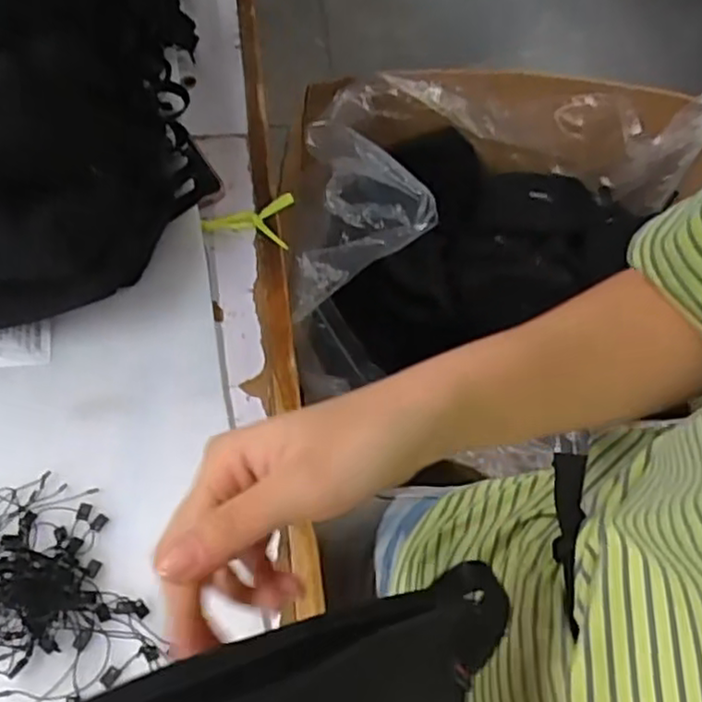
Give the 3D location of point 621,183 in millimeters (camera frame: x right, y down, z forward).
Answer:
(416, -257, 1083)

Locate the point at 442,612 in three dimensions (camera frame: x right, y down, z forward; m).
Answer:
(0.033, 0.094, 0.240)

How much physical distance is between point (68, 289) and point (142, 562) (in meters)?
0.184

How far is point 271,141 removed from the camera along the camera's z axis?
5.694 ft

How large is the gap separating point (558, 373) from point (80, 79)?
0.334 meters

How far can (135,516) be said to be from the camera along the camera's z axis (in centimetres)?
39.9

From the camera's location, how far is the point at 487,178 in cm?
105.3

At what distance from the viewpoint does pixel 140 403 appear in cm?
44.9

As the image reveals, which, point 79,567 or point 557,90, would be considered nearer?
point 79,567

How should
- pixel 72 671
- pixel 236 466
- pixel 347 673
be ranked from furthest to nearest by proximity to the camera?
pixel 72 671 → pixel 236 466 → pixel 347 673

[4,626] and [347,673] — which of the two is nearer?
[347,673]

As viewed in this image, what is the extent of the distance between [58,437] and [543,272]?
698 millimetres

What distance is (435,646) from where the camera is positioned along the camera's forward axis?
0.230m

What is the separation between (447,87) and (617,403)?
0.713 metres

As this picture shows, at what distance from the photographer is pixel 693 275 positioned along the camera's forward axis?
0.326m

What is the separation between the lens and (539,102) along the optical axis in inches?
39.22

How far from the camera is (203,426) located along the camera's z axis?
43.9 centimetres

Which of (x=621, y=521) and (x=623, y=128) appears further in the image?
(x=623, y=128)

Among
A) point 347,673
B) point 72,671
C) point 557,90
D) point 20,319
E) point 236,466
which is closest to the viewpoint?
point 347,673

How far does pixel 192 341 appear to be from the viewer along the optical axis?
1.579 feet

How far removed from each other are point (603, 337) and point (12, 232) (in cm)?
34.5

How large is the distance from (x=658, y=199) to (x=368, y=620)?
1.023 meters

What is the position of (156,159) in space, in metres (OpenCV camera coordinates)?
(-0.144, -0.141, 0.500)
